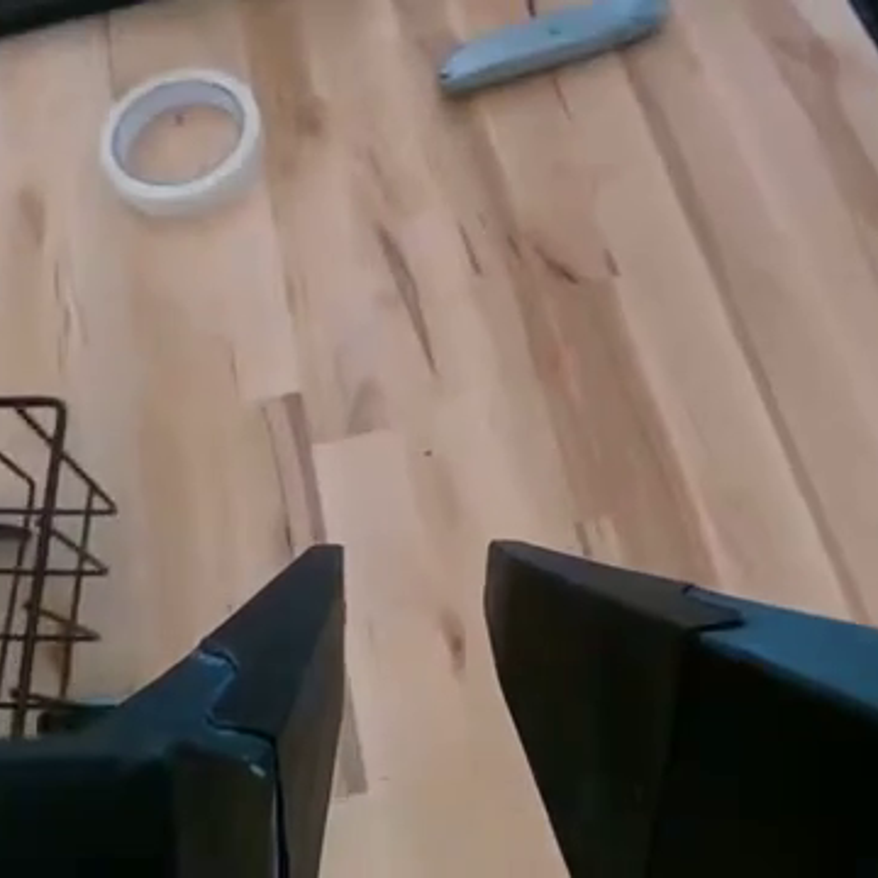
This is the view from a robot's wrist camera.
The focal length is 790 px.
Switching this landscape shot to portrait by rotating it 90 degrees to the left, is the grey-handled knife at pixel <513, 52> below or above the white tape roll at pixel <184, 89>? -> above
Which side edge of the image is the white tape roll at pixel <184, 89> not close to, right or left? -> right
